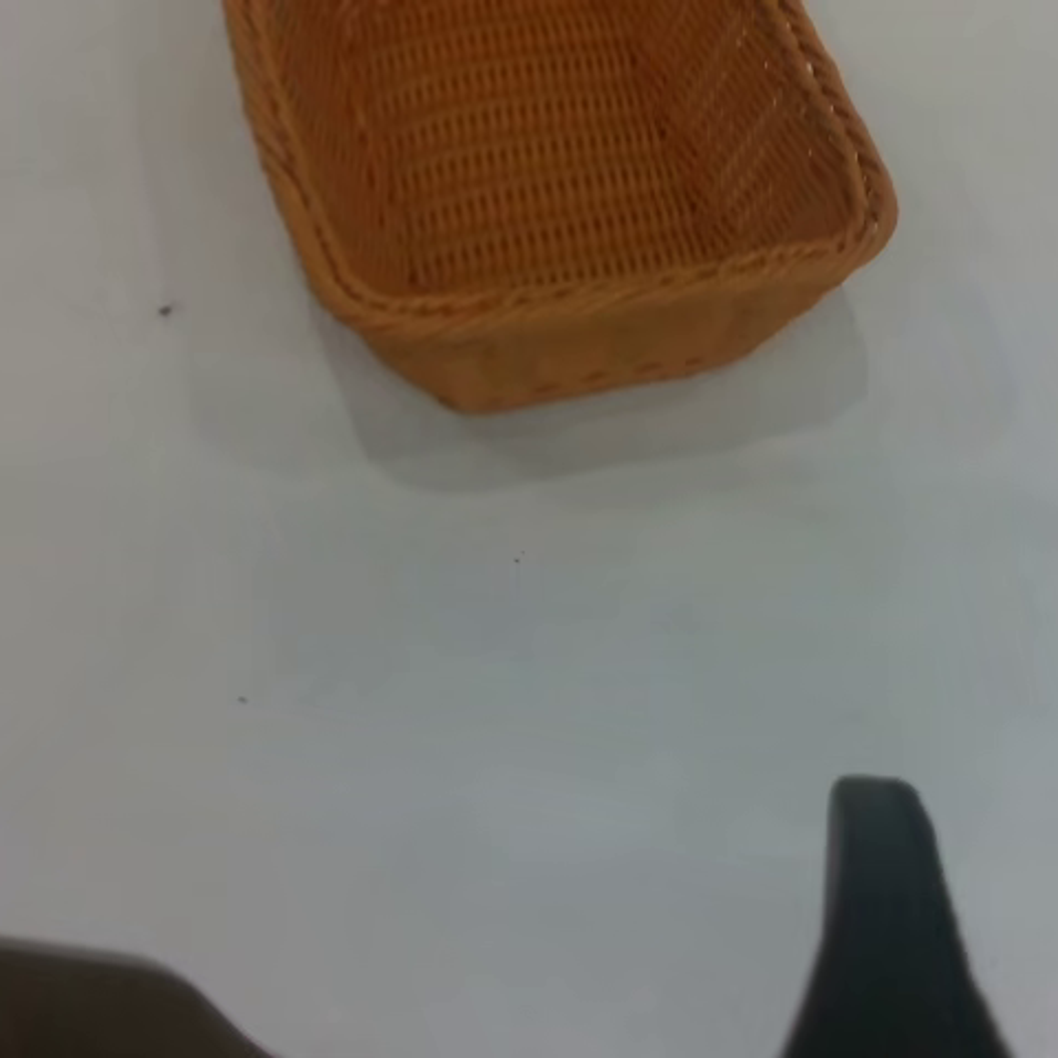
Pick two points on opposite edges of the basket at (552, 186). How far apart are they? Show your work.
True size ≈ 20.2 cm
Opposite edges: (278, 207), (898, 207)
Size in the image = 898 - 278 = 620 px
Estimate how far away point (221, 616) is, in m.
0.463
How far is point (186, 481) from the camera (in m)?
0.488
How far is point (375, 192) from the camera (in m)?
0.526
